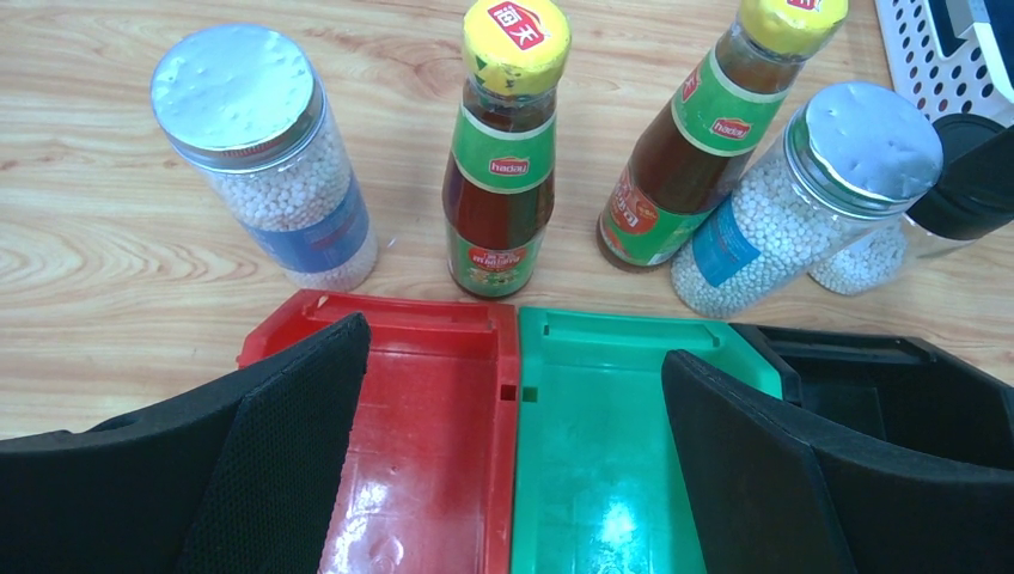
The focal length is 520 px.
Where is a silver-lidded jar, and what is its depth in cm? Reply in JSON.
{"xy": [240, 108], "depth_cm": 18.1}
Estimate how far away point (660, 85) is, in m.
0.39
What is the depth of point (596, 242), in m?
0.34
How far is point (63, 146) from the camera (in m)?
0.33
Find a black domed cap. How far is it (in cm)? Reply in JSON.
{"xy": [963, 209], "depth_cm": 24.4}
